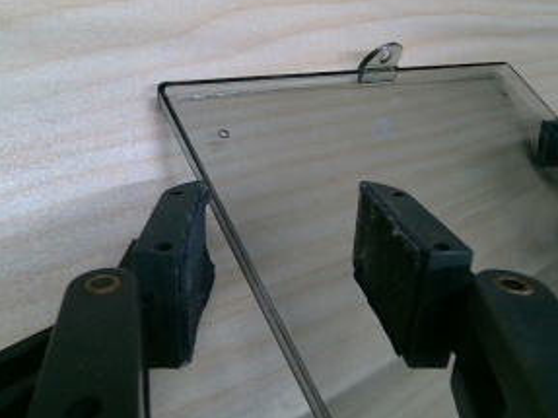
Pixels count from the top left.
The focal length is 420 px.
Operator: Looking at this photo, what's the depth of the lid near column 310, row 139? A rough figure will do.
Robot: 6 in
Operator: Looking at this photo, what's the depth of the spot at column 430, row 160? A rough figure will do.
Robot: 7 in
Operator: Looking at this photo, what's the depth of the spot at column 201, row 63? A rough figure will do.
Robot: 5 in
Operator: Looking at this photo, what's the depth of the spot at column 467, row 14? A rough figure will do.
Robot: 9 in
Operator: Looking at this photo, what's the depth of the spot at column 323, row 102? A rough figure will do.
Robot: 6 in
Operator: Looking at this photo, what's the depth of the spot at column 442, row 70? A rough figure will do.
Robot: 8 in
